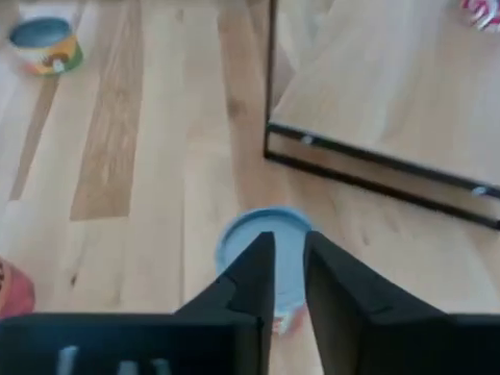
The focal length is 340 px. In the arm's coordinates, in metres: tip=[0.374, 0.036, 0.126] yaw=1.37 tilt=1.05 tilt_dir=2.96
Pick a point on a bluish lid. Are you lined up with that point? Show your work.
Bluish lid: pixel (281, 220)
Where the gripper would land, going straight down: (279, 349)
Gap right in the image ~ 0.001 m
Gap up in the image ~ 0.058 m
Image right, in the arm's axes = (cos(yaw), sin(yaw)) = (cos(1.37), sin(1.37)) = (0.199, 0.980)
Image up, in the arm's axes = (-sin(yaw), cos(yaw)) = (-0.980, 0.199)
Move = gap right * image right + gap up * image up = 0.001 * (0.199, 0.980) + 0.058 * (-0.980, 0.199) = (-0.057, 0.013) m
New position = tip + move = (0.374, 0.036) + (-0.057, 0.013) = (0.317, 0.049) m
Length of the move = sqrt((-0.057)**2 + 0.013**2) = 0.058 m
Lined up (within 0.02 m)? 0.058 >= 0.02, so no
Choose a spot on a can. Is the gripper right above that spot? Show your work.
Can: pixel (43, 40)
Where the gripper would land, going straight down: (279, 349)
Gap right in the image ~ -0.247 m
Gap up in the image ~ 0.295 m
Image right, in the arm's axes = (cos(yaw), sin(yaw)) = (cos(1.37), sin(1.37)) = (0.199, 0.980)
Image up, in the arm's axes = (-sin(yaw), cos(yaw)) = (-0.980, 0.199)
Move = gap right * image right + gap up * image up = -0.247 * (0.199, 0.980) + 0.295 * (-0.980, 0.199) = (-0.338, -0.183) m
New position = tip + move = (0.374, 0.036) + (-0.338, -0.183) = (0.036, -0.147) m
Length of the move = sqrt((-0.338)**2 + (-0.183)**2) = 0.384 m
Lined up (within 0.02 m)? 0.384 >= 0.02, so no
